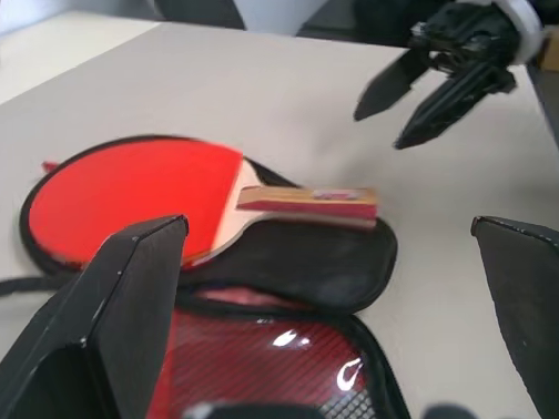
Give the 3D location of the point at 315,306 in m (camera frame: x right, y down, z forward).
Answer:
(0.021, 0.056, 0.253)

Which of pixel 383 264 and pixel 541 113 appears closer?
pixel 383 264

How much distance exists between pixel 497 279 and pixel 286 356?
16.3 cm

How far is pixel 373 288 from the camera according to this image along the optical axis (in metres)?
0.269

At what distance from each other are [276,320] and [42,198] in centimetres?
21.9

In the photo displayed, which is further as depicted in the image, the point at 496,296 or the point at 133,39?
the point at 133,39

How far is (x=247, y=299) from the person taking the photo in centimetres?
25.5

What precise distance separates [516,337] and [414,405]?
158 mm

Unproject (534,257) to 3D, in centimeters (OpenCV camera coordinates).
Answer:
(4.6, 0.9, 7.6)

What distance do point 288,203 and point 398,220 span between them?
0.293ft

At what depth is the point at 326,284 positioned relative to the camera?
0.885 feet

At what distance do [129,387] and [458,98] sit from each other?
0.260 meters

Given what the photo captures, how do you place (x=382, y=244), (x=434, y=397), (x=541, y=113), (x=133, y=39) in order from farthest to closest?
1. (x=133, y=39)
2. (x=541, y=113)
3. (x=382, y=244)
4. (x=434, y=397)

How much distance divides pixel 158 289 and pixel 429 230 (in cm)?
27.9

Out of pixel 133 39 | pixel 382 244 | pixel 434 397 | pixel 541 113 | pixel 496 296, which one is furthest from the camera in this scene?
pixel 133 39

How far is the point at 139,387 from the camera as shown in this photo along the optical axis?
0.242ft

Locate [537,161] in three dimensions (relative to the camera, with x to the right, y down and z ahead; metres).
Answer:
(0.246, -0.046, 0.403)

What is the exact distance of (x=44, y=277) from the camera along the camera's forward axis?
276mm

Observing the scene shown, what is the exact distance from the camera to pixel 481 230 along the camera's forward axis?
101 millimetres

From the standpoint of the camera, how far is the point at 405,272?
0.295 m

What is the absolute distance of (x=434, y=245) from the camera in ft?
1.033

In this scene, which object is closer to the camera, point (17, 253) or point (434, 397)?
point (434, 397)

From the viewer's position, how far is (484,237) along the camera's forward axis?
0.100 meters
